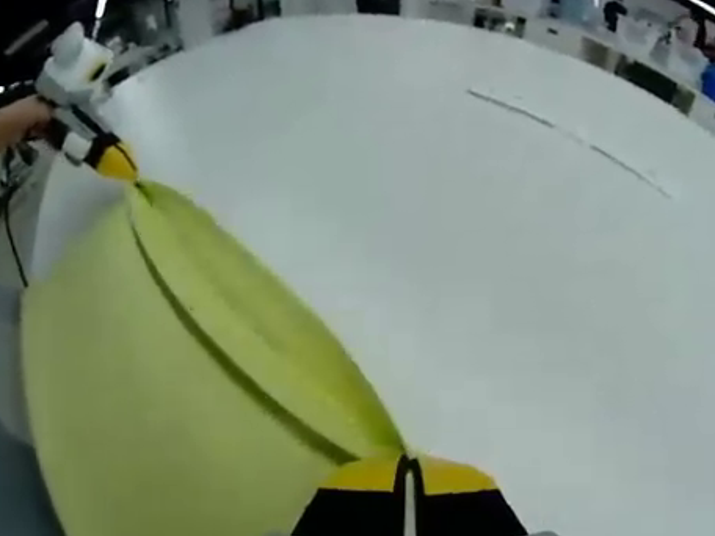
Q: nearer the camera? point x=599, y=97 or point x=234, y=188
A: Point x=234, y=188.
Q: the depth at point x=596, y=315? Roughly is fine.
A: 157 mm.
Q: What distance is point x=489, y=137 from the camera at? Roughly is fine.
A: 293 mm.
Q: What's the depth to point x=642, y=519? Roughly is fine.
A: 78 mm.
Q: Where along the depth axis is point x=303, y=322, counting from the camera? Roughly is fine.
A: 172 mm.
Q: Give me the depth of point x=439, y=298. Roughly is fine.
A: 176 mm.
Q: If I drew a straight line from point x=599, y=97 to point x=642, y=519, how long would it be? Roughly is fine.
A: 615 mm.
